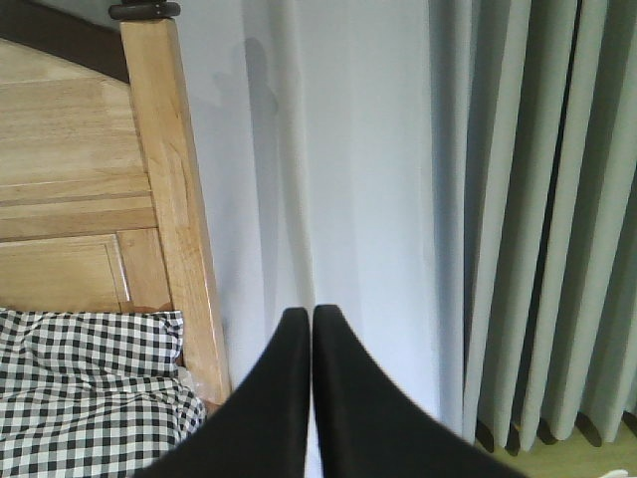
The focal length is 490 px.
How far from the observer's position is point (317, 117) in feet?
2.591

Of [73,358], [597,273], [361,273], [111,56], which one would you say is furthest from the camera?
[597,273]

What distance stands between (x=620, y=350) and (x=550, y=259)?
330mm

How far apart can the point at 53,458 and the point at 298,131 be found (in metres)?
0.544

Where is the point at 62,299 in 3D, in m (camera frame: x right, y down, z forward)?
(-0.394, 0.131, 0.791)

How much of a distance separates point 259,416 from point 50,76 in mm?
731

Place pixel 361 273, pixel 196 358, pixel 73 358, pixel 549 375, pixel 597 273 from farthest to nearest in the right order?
pixel 549 375, pixel 597 273, pixel 361 273, pixel 196 358, pixel 73 358

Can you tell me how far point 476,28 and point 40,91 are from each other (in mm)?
705

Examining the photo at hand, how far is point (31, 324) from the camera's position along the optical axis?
0.769 metres

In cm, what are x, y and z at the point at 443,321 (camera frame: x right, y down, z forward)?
(28.3, 21.9, 104.0)

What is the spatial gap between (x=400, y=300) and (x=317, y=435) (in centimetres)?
82.1

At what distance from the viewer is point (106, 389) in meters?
0.720

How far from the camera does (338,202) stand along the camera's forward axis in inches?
33.46

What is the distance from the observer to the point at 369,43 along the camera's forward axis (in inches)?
31.18

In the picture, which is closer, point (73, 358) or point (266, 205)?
point (73, 358)

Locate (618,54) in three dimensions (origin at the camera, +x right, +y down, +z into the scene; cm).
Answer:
(56.3, -29.6, 90.3)

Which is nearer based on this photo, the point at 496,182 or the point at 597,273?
the point at 496,182

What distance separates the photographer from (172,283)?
780 millimetres

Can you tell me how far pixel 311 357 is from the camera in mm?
99

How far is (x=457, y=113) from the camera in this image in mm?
885

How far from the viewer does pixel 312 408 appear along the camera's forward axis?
0.120 m

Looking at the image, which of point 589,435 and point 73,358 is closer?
point 73,358

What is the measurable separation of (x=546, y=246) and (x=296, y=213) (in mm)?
542
